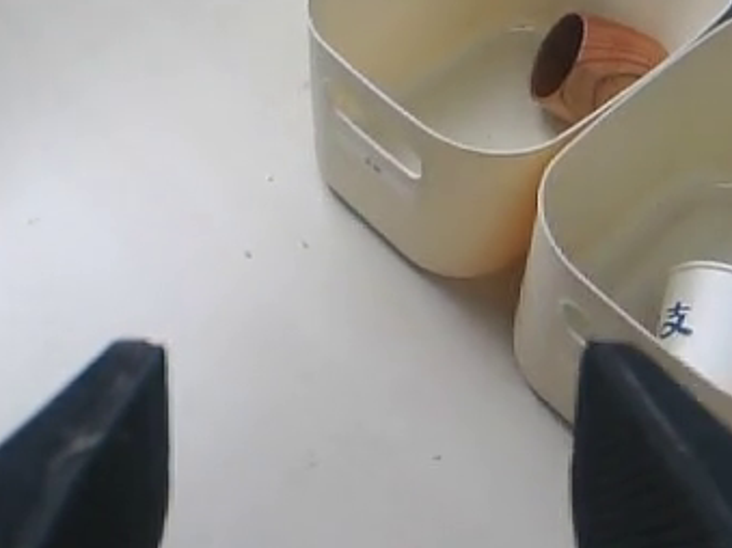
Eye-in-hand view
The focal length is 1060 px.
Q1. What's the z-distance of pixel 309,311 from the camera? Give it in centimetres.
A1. 65 centimetres

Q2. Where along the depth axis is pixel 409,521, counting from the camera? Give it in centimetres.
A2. 58 centimetres

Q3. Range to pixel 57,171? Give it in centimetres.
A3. 70 centimetres

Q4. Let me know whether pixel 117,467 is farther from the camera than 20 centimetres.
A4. no

